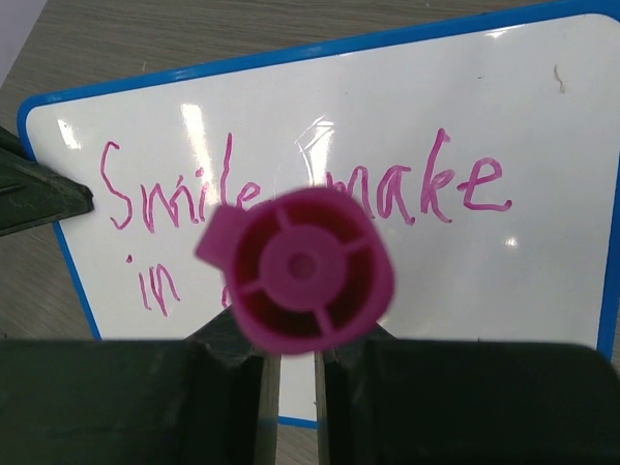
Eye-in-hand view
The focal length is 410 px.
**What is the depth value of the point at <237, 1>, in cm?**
Estimated at 39.8 cm.

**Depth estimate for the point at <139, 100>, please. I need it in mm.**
I'd estimate 199 mm.

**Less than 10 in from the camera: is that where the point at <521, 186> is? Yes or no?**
yes

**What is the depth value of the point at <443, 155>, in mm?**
Maybe 165 mm.

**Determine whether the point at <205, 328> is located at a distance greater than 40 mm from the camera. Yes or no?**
yes

